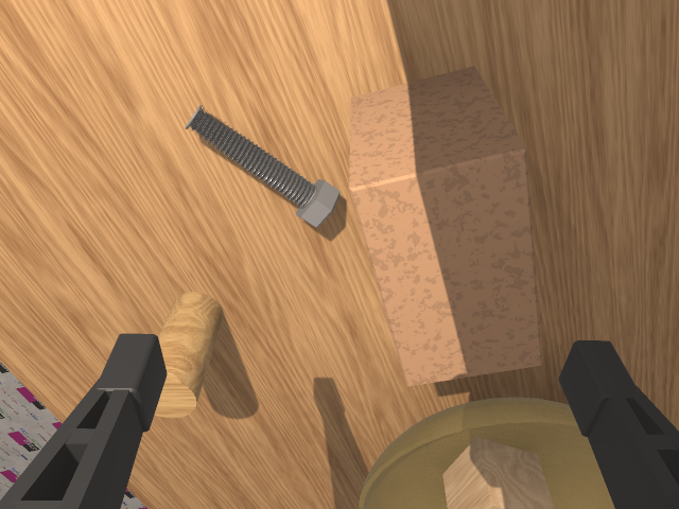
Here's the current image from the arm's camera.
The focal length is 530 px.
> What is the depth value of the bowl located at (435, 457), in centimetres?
I'd estimate 34.5 cm.
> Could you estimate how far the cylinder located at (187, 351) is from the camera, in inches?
It's 9.6 in away.
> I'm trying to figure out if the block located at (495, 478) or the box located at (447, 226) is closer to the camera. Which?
The box.
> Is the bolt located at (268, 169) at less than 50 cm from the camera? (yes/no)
Yes.
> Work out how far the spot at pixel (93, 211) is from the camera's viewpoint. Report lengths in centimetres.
It's about 24.8 cm away.
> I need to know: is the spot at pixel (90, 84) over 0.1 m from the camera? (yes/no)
Yes.
